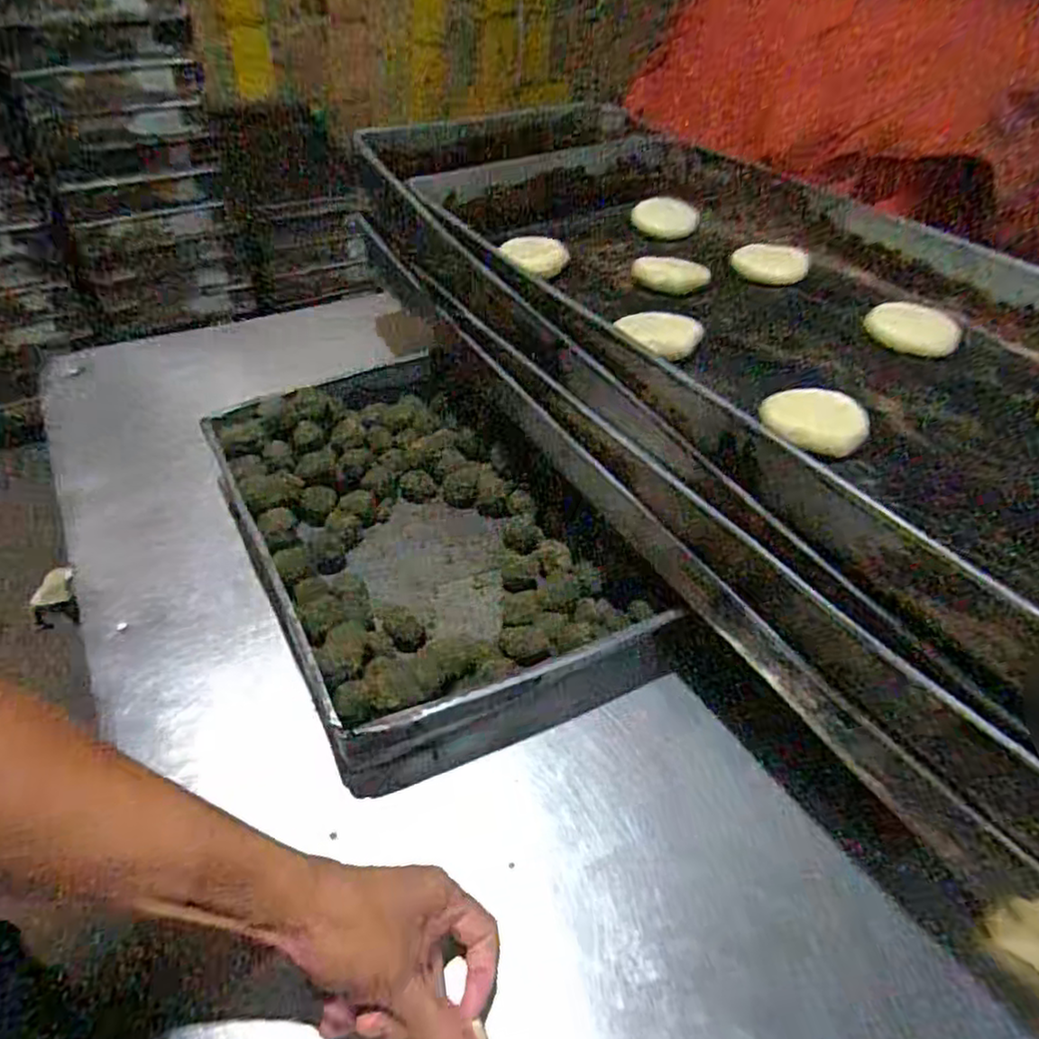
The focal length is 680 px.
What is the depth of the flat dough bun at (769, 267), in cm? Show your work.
Opposite edges: (729, 260), (809, 269)
Actual size ≈ 7.9 cm
Size in pixels = √((809 - 729)² + (269 - 260)²) = 81 px
Distance = focal length × actual size / size in pixels = 680 × 7.9 / 81 = 66.3 cm
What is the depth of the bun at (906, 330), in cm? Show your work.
Opposite edges: (864, 317), (960, 341)
Actual size ≈ 8.2 cm
Size in pixels = √((960 - 864)² + (341 - 317)²) = 99 px
Distance = focal length × actual size / size in pixels = 680 × 8.2 / 99 = 56.3 cm
